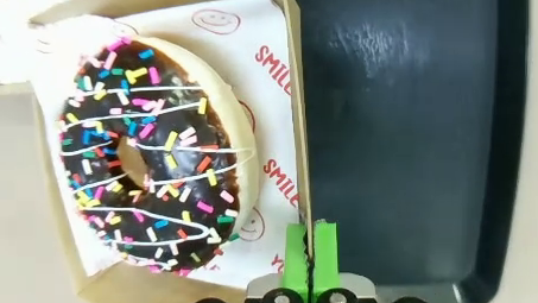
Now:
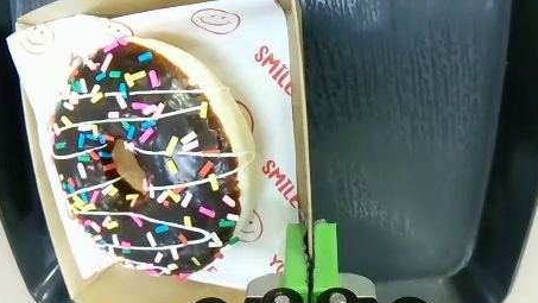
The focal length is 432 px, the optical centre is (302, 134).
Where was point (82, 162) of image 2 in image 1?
moved
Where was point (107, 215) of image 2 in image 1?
moved
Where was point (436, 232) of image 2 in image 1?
[450, 249]
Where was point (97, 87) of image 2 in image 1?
moved
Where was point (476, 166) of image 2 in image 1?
[474, 208]
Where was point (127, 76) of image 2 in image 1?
moved
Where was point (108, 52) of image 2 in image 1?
moved
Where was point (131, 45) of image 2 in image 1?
moved
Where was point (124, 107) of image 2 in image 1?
moved
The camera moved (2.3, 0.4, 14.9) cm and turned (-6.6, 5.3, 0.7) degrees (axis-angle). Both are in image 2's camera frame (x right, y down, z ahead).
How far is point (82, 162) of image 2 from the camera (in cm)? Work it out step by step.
Same point in image 1: it moved, so can't triangulate
Estimated depth ≈ 15.1 cm
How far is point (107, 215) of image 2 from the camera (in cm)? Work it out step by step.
Same point in image 1: it moved, so can't triangulate
Estimated depth ≈ 15.5 cm
